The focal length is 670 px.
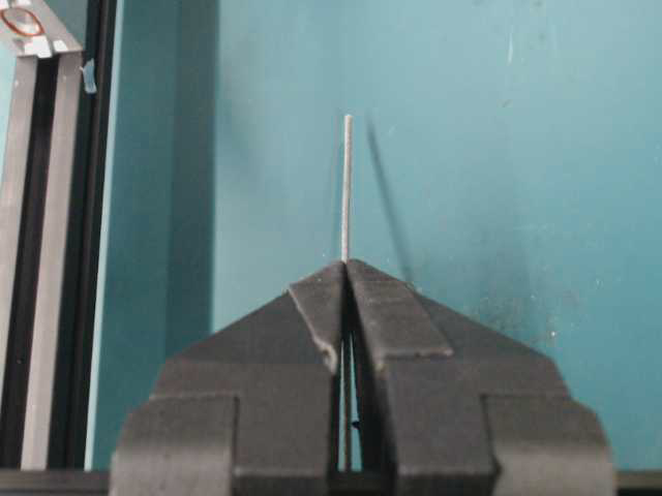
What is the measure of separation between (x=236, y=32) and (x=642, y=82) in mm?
131

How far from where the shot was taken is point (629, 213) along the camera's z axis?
19.6 cm

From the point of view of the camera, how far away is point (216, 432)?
78 mm

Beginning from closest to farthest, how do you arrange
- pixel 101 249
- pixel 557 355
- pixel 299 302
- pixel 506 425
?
pixel 506 425
pixel 299 302
pixel 557 355
pixel 101 249

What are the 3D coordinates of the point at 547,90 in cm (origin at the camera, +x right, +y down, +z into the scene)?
(6.9, -5.2, 20.9)

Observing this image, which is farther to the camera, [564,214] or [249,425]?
[564,214]

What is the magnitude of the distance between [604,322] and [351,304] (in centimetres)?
8.6

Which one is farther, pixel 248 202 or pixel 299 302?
pixel 248 202

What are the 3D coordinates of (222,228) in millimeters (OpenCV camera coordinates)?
(-32, -9, 207)

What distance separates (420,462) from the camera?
0.251 feet

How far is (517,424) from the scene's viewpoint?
78 mm

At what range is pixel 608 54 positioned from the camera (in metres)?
0.210

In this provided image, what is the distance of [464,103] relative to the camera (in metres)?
0.211

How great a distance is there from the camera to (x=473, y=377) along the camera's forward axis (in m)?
0.088

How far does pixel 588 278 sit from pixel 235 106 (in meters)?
0.121

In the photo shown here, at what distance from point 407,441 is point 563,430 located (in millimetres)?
18

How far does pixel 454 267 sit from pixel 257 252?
0.194 ft

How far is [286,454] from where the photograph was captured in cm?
7.7

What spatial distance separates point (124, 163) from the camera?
216mm

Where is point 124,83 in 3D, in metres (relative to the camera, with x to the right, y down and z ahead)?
(-0.067, -0.058, 0.224)

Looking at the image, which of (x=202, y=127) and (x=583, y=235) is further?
(x=202, y=127)

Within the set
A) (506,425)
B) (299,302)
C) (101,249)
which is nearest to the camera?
(506,425)
